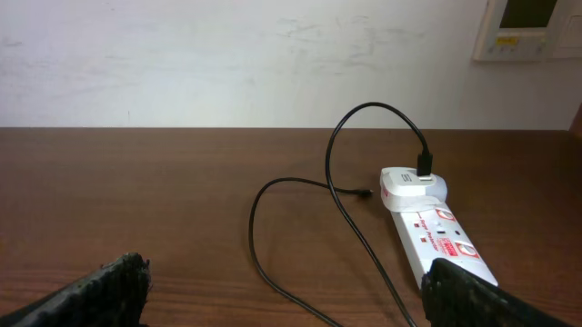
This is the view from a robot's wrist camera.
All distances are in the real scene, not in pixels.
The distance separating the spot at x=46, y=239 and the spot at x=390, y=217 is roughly 417 millimeters.
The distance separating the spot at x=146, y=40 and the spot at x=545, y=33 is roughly 713 millimeters.
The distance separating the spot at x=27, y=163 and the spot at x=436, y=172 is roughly 684 millimeters.
